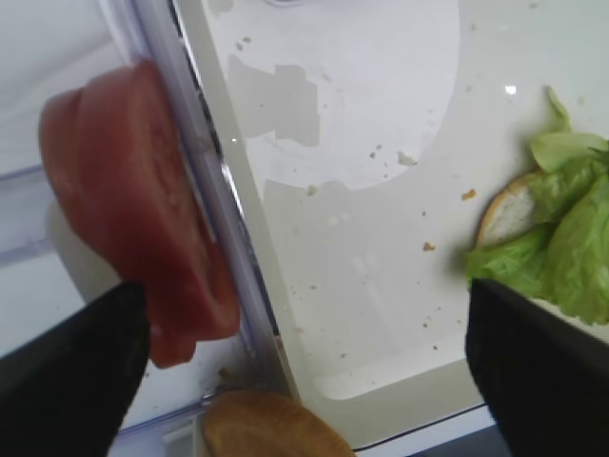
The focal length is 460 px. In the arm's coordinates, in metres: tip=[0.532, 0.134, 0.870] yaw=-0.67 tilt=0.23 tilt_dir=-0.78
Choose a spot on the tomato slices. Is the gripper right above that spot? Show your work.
Tomato slices: pixel (133, 210)
Going straight down, the gripper lands at: (259, 196)
Error right in the picture ≈ -0.040 m
Error up in the picture ≈ 0.028 m (measured in the arm's xy plane; from this camera angle, the point appears below the landing spot)
Picture right, in the arm's axes = (cos(yaw), sin(yaw)) = (cos(-0.67), sin(-0.67)) = (0.784, -0.621)
Picture up, in the arm's axes = (-sin(yaw), cos(yaw)) = (0.621, 0.784)
Move = error right × picture right + error up × picture up = -0.040 × (0.784, -0.621) + 0.028 × (0.621, 0.784) = (-0.014, 0.047) m
Target = tip + move = (0.532, 0.134) + (-0.014, 0.047) = (0.518, 0.181) m
Length of the move = √((-0.014)² + 0.047²) = 0.049 m
Lined up (within 0.02 m)? 0.049 ≥ 0.02, so no
